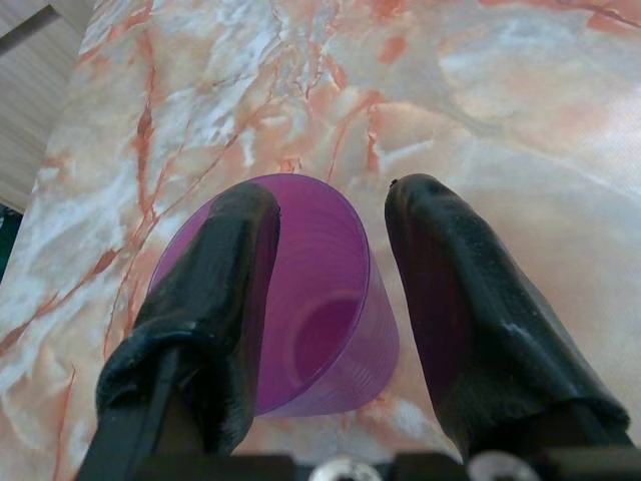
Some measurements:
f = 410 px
Operator: Is the separation between pixel 527,132 and the camera under 42 centimetres?
(A) No (B) Yes
Robot: (B) Yes
Operator: So how far away from us is pixel 91,174 in this picture?
(A) 22.6 centimetres (B) 36.1 centimetres
Robot: (B) 36.1 centimetres
Operator: Depth ordering question: pixel 82,309 in front of pixel 424,158 relative to the camera?
(A) Yes (B) No
Robot: (B) No
Operator: When you look at this photo, can you tell me which of the two, pixel 445,81 or pixel 353,17, is positioned farther away from the camera that took it?
(A) pixel 353,17 (B) pixel 445,81
Robot: (A) pixel 353,17
Operator: Roughly how far is pixel 424,158 from pixel 91,174 in the actual scene?
(A) 11.4 centimetres (B) 29.6 centimetres (C) 47.8 centimetres (D) 18.4 centimetres
Robot: (B) 29.6 centimetres
Operator: Tell me how far into the scene pixel 414,145 sits, measured from the camera.
(A) 12.5 centimetres (B) 22.4 centimetres
Robot: (B) 22.4 centimetres
